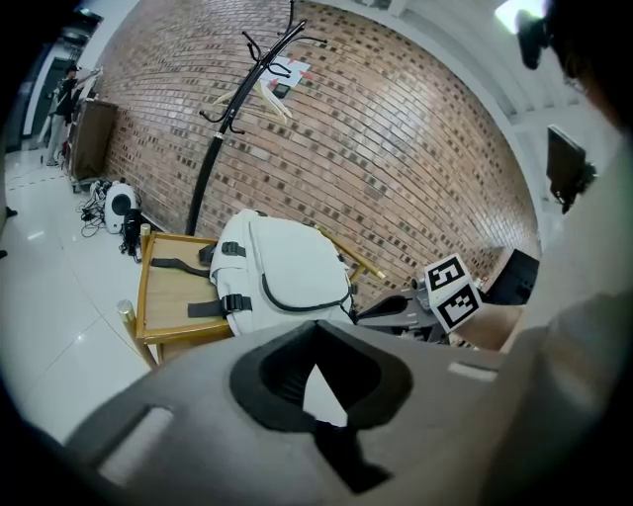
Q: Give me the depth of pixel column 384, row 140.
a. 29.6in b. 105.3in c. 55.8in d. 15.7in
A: a
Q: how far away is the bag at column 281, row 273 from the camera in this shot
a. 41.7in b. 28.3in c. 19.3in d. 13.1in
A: d
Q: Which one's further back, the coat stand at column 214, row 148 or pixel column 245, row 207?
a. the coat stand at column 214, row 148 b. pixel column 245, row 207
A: b
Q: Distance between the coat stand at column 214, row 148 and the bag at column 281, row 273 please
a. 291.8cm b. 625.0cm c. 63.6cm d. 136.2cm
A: c
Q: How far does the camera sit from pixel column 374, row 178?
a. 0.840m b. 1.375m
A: a
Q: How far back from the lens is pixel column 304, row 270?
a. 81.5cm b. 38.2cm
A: b
